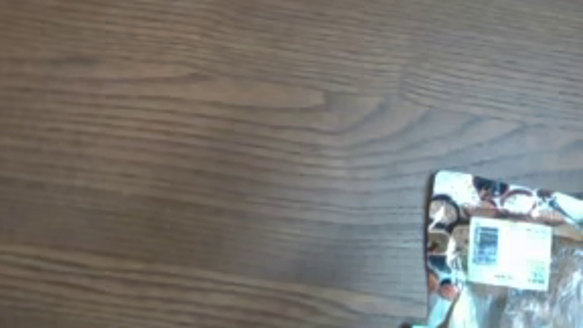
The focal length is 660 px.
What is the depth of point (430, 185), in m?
0.42
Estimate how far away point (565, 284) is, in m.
0.40
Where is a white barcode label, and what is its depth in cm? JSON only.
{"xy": [511, 246], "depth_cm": 39.9}
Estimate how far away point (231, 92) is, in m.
0.42
